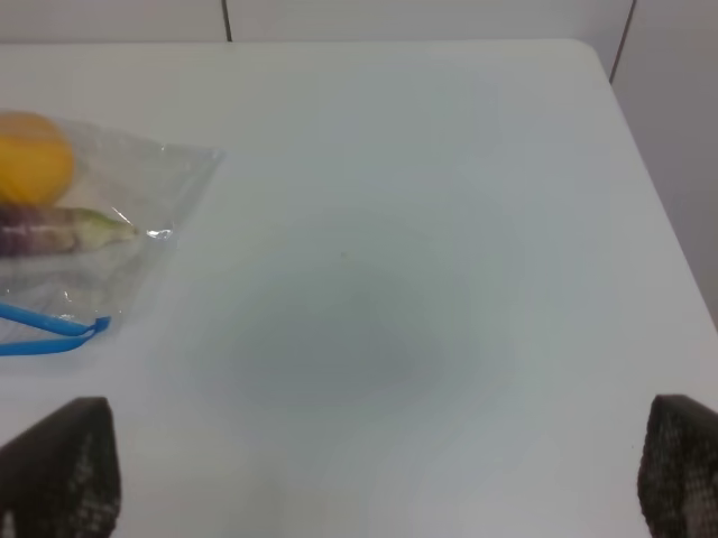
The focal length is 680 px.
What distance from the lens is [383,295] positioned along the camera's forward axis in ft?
1.507

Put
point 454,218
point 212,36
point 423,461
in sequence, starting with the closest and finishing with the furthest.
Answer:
point 423,461
point 454,218
point 212,36

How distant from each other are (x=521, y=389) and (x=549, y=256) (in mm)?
118

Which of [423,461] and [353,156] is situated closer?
[423,461]

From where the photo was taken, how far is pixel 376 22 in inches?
27.03

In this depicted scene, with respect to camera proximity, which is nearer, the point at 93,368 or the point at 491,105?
the point at 93,368

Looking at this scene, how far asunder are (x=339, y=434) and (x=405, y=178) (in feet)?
0.768

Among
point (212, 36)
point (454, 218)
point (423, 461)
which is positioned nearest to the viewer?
point (423, 461)

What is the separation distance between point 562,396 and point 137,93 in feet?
1.476

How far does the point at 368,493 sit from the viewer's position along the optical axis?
36.2 cm

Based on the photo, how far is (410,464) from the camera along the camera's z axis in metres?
0.373

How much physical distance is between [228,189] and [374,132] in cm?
13.9

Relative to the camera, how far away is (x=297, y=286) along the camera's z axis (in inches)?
18.34

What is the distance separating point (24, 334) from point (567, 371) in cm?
33.9

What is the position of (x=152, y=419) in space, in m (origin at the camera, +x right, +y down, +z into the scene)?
(-0.120, 0.086, 0.395)

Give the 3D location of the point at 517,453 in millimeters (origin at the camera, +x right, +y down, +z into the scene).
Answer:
(86, 101, 378)

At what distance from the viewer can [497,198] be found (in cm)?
52.8

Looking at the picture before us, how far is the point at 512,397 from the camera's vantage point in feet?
1.322

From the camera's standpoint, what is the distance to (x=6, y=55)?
25.28 inches

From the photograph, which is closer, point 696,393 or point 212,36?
point 696,393

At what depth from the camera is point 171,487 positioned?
0.367m

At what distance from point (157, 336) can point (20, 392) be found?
83 millimetres

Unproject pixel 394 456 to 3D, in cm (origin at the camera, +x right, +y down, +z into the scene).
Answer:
(1.8, 10.3, 37.7)
